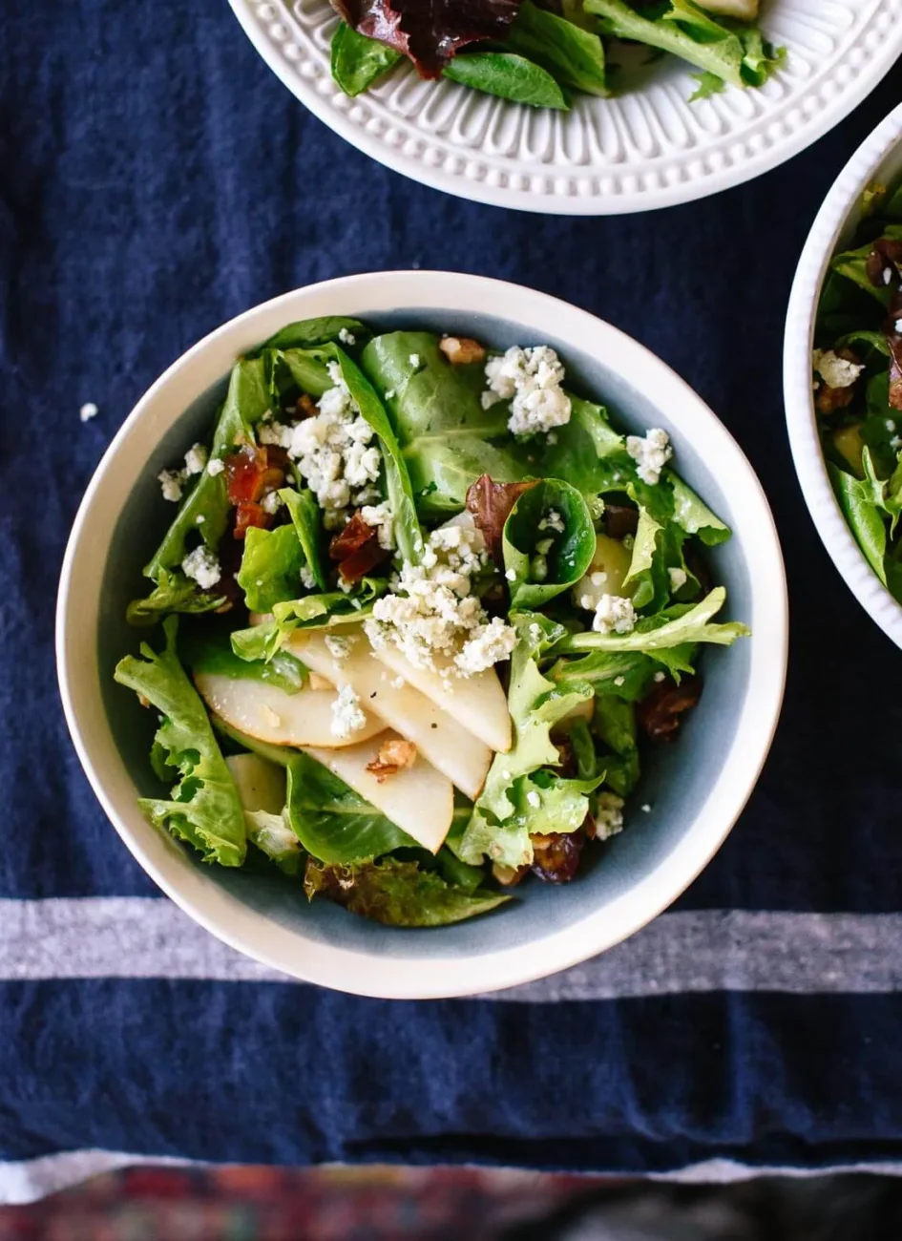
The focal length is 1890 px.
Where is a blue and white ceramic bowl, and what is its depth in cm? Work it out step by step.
Position in the image: (673, 773)
Opposite edges: (82, 510), (747, 793)
Span in pixels = sqrt((747 - 82)^2 + (793 - 510)^2) = 723 px
Real span ≈ 18.0 cm
Depth = focal length * real span / span in pixels = 1890 * 18.0 / 723 = 47.1 cm
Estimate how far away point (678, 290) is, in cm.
52.4
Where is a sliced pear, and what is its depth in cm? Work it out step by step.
Position in the image: (400, 707)
Opposite edges: (296, 631), (484, 777)
Span in pixels = sqrt((484 - 296)^2 + (777 - 631)^2) = 238 px
Real span ≈ 5.9 cm
Depth = focal length * real span / span in pixels = 1890 * 5.9 / 238 = 46.9 cm
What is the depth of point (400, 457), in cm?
47.0
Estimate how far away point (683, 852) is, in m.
0.469
